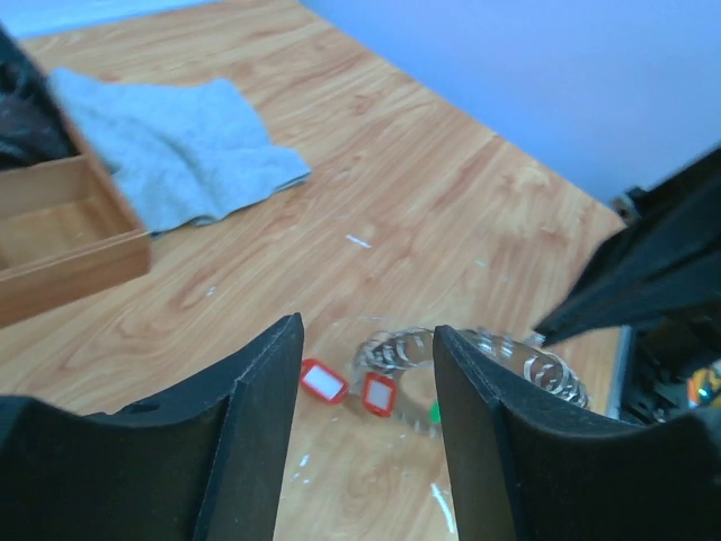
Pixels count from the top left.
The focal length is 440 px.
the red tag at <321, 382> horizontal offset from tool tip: 3.6cm left.
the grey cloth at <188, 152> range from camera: 40.1cm.
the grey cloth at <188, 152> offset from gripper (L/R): 16.9cm left.
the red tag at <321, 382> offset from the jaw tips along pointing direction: 6.9cm.
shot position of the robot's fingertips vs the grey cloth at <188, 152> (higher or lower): Lower.
